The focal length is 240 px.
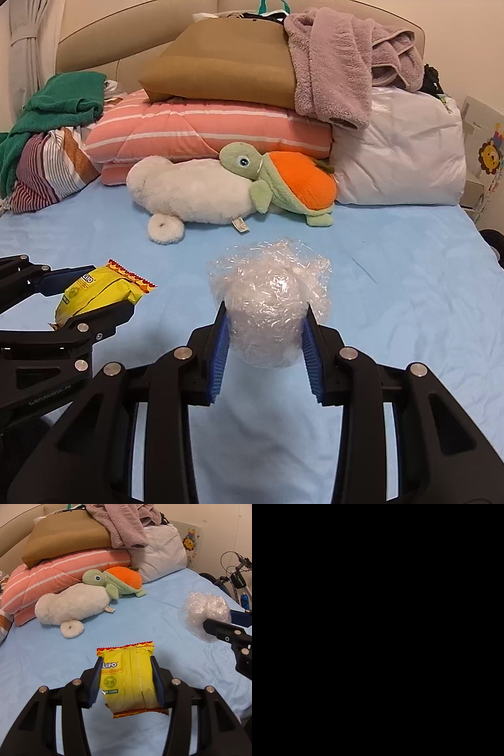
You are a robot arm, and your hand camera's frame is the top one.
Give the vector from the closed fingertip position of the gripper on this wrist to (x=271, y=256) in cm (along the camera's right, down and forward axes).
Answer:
(0.3, -3.3, 0.2)

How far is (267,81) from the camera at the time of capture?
395 mm

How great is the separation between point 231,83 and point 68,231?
20.25 inches

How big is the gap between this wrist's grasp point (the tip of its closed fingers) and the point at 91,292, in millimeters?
123

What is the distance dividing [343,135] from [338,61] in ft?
0.555

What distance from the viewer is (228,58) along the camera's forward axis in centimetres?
39.3

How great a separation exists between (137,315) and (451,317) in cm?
54.6

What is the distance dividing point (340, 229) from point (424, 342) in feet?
0.912

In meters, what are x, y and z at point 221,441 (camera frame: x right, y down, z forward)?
(-0.040, 0.228, 0.219)

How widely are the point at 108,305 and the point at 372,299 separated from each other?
36.9 centimetres

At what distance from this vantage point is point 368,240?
0.444m

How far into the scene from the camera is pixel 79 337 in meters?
0.096

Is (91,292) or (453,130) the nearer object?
(91,292)

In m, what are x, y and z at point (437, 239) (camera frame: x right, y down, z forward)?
(0.446, -0.029, 0.447)

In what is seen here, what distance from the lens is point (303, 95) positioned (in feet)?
1.227

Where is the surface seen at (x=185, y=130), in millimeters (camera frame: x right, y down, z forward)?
(-147, -261, 454)

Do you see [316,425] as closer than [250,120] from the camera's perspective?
Yes

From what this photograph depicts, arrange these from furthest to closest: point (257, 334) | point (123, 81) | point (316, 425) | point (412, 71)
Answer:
point (123, 81), point (412, 71), point (316, 425), point (257, 334)

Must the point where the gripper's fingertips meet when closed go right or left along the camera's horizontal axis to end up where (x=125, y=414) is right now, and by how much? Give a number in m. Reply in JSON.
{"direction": "left", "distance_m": 0.048}

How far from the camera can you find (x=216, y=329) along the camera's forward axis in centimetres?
9.1

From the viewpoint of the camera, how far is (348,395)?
58 millimetres

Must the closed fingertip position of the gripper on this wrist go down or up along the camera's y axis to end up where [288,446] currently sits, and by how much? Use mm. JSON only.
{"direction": "down", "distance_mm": 200}

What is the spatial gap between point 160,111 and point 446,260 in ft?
2.430

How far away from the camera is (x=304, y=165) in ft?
1.435

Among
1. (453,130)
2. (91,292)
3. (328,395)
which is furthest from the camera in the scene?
(453,130)

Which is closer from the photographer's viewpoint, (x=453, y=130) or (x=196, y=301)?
(x=196, y=301)

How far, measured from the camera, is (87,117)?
1.731 feet
